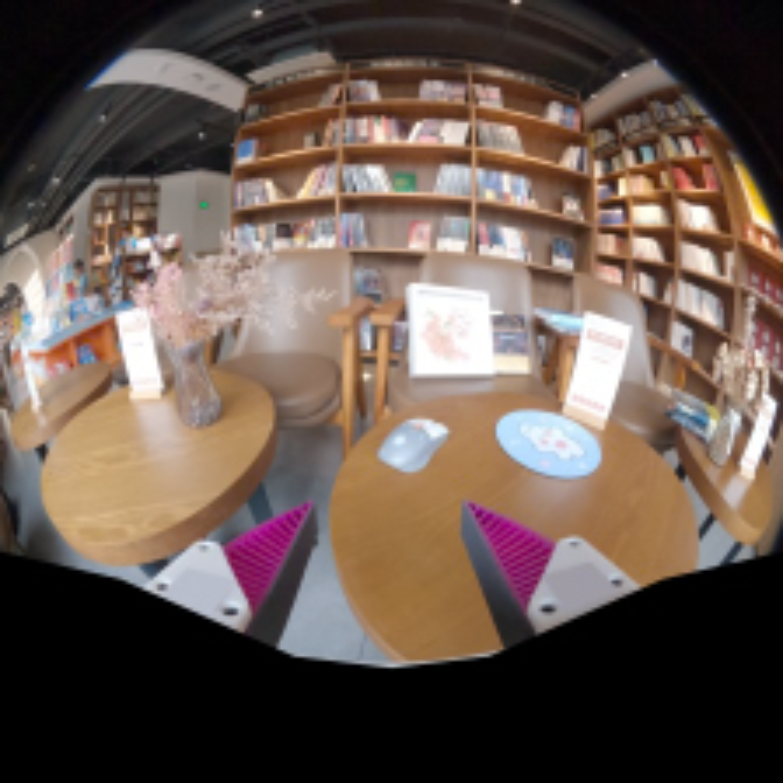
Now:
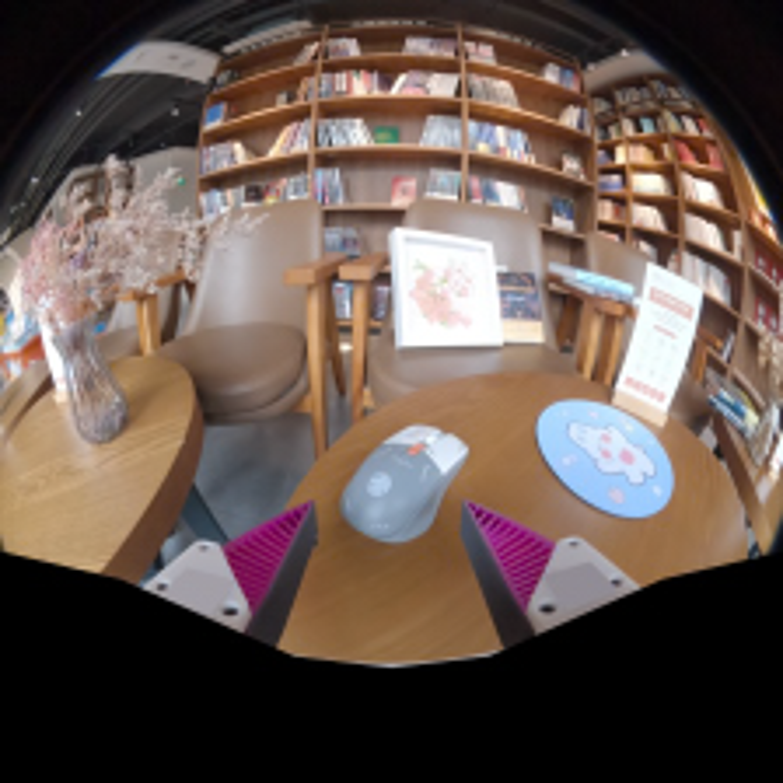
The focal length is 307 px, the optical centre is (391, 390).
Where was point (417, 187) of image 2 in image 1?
[431, 231]
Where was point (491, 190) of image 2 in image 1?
[497, 235]
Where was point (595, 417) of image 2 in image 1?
[543, 420]
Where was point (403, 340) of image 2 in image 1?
[416, 371]
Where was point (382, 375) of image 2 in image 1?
[399, 396]
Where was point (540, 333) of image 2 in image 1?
[526, 366]
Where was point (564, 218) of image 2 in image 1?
[564, 257]
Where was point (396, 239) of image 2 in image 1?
[412, 292]
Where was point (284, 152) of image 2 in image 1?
[313, 194]
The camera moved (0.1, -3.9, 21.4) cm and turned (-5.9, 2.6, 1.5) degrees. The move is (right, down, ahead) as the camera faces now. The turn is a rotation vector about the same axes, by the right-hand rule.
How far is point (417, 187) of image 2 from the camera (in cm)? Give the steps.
Match in image 1: (431, 231)
Lens distortion: too large to triangulate
Estimated depth ≈ 162.5 cm
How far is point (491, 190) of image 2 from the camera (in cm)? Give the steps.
Match in image 1: (497, 235)
Lens distortion: too large to triangulate
Estimated depth ≈ 138.3 cm
